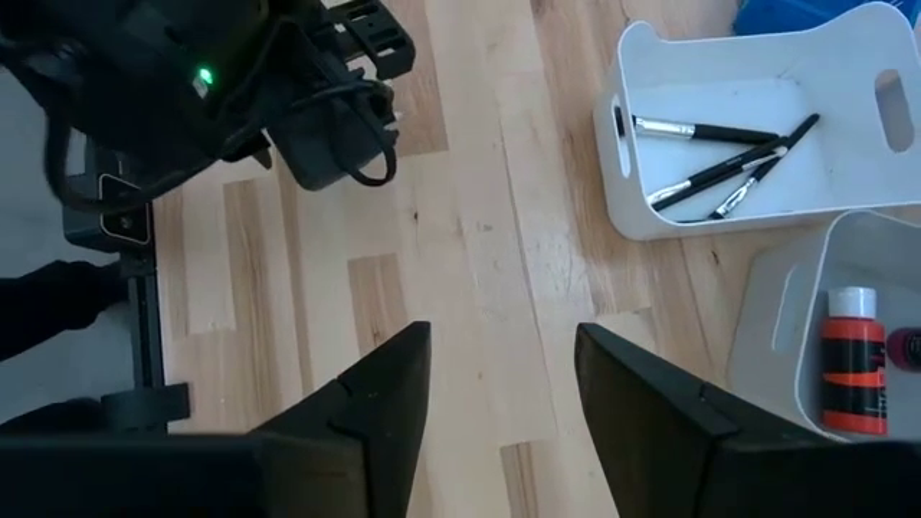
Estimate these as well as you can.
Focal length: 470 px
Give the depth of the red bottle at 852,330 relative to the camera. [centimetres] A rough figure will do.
32cm, roughly.
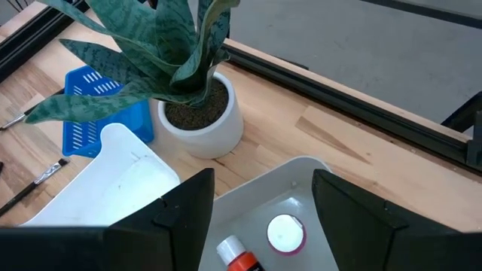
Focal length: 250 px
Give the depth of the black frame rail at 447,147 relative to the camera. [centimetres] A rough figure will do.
28cm, roughly.
